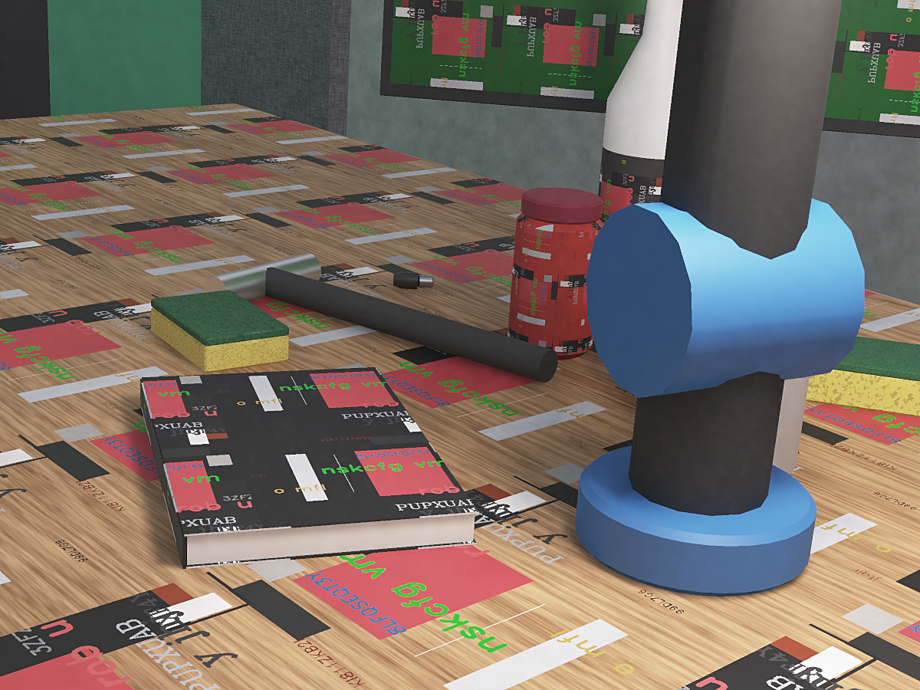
**Work out how far the jar at pixel 553,269 is from the camera's viewpoint. Report lengths in millimeters.**
1054mm

**How far from the camera would you say the plug at pixel 412,280 is? Report lengths in millimeters.**
1228mm

**Report the depth value at the book at pixel 297,468. Report lengths in millimeters.**
816mm

**Give me the range from the camera to the point at 267,409. Report lengths in millimeters.**
898mm

**distance camera the sponge at pixel 219,330
Report lengths in millimeters.**
1016mm

